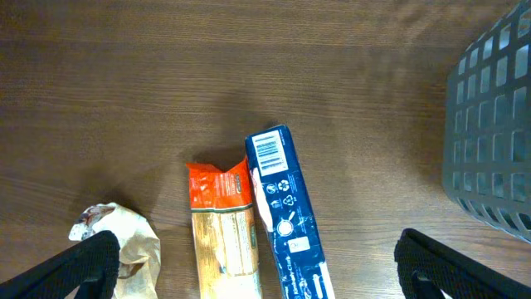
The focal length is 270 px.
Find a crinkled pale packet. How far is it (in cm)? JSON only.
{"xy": [105, 217], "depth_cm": 32.9}
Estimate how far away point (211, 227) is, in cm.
33.9
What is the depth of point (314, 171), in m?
0.372
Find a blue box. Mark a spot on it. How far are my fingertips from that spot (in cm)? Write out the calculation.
Where the fingertips would meet: pixel (263, 245), depth ≈ 9.5 cm
Blue box: pixel (280, 193), depth ≈ 29.7 cm
Ahead = object depth − fingertip depth = 29.7 − 9.5 = 20.2 cm
Right of the fingertips ≈ 1.7 cm
Down from the fingertips ≈ 1.4 cm
Total distance = √(ahead² + right² + down²) = √(20.2² + 1.7² + 1.4²) = 20.3 cm
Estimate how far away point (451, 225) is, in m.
0.355
